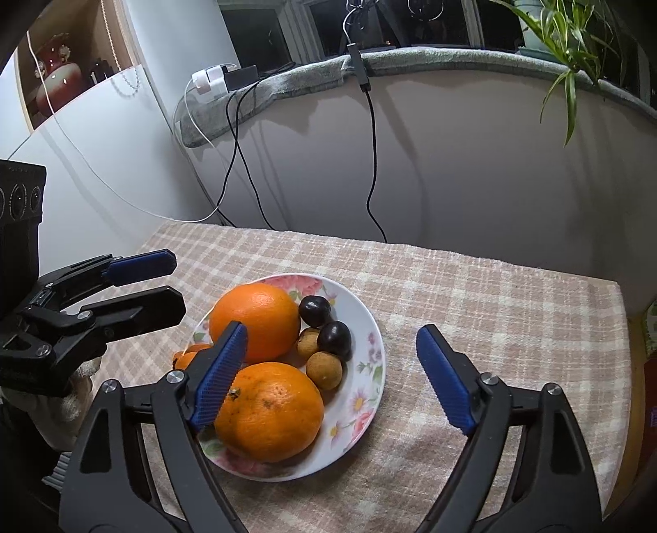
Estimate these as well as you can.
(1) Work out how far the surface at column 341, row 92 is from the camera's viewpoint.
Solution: around 29.6 cm
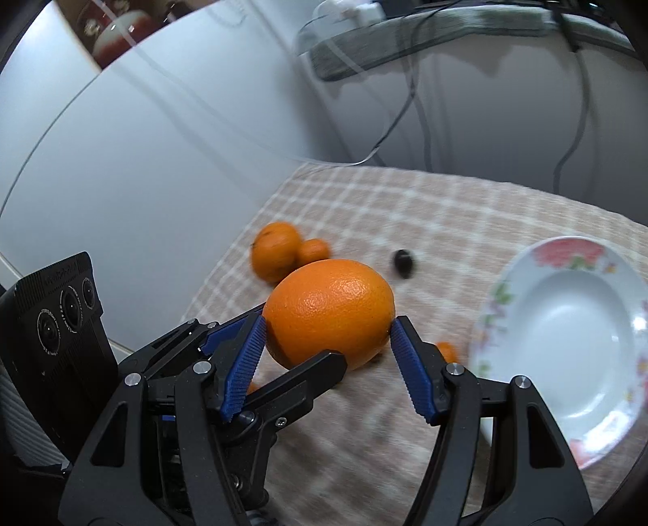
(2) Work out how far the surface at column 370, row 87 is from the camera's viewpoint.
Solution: around 37.8 cm
